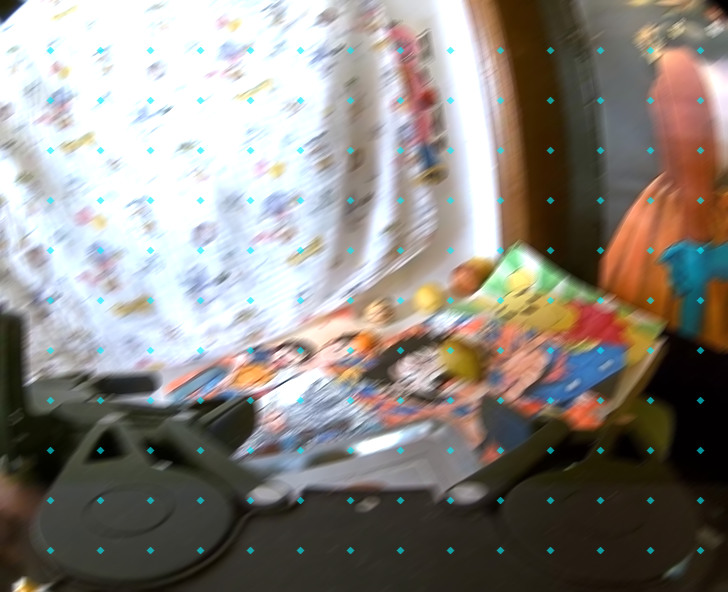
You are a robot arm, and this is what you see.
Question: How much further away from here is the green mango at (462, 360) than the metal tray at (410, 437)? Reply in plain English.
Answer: Seen from the camera, the green mango at (462, 360) lies further off than the metal tray at (410, 437) by about 7.3 centimetres.

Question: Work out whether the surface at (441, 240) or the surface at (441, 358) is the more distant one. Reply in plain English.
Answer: Of the surface at (441, 240) and the surface at (441, 358), the more distant from the viewpoint is the surface at (441, 240).

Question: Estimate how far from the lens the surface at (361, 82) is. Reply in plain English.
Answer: Relative to the camera, the surface at (361, 82) sits at a depth of 52.2 centimetres.

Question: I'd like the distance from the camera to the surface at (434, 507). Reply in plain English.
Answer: The surface at (434, 507) appears at a camera distance of 5.3 centimetres.

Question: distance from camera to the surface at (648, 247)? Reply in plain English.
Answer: The distance from the camera to the surface at (648, 247) comes out to 57.7 centimetres.

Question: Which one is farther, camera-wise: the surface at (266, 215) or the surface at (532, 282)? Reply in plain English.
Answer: Of the pair the surface at (266, 215) and the surface at (532, 282), the one farther out is the surface at (532, 282).

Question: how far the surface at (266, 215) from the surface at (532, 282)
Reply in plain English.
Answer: The segment joining the surface at (266, 215) and the surface at (532, 282) has a length of 54.2 centimetres.

